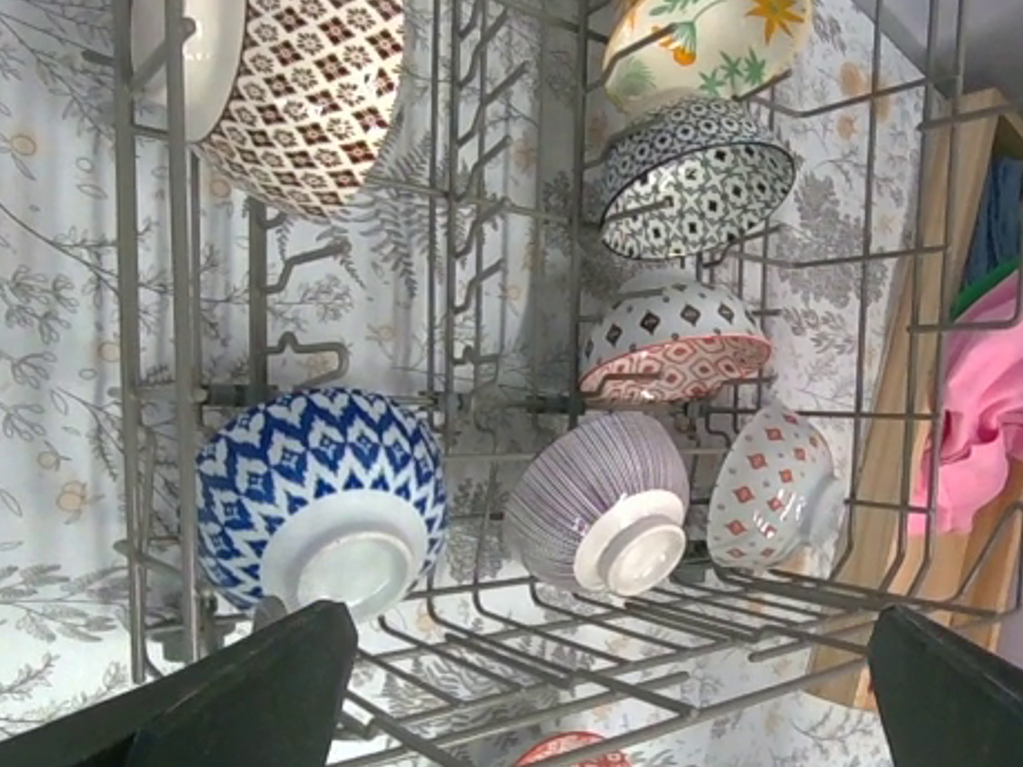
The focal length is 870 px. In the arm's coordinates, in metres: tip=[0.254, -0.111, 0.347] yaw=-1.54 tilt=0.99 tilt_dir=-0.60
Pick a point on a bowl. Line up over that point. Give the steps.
Bowl: at (699, 172)
Spot straight below the gripper: (135, 457)
Error right in the picture ≈ 0.276 m
Error up in the picture ≈ 0.150 m
Picture right, in the arm's axes = (cos(yaw), sin(yaw)) = (cos(-1.54), sin(-1.54)) = (0.031, -1.000)
Picture up, in the arm's axes = (-sin(yaw), cos(yaw)) = (1.000, 0.031)
Move = error right × picture right + error up × picture up = 0.276 × (0.031, -1.000) + 0.150 × (1.000, 0.031) = (0.159, -0.271) m
New position = tip + move = (0.254, -0.111) + (0.159, -0.271) = (0.413, -0.382) m
Length of the move = √(0.159² + (-0.271)²) = 0.314 m
Lined up to begin with (within 0.02 m)? 0.314 ≥ 0.02, so no
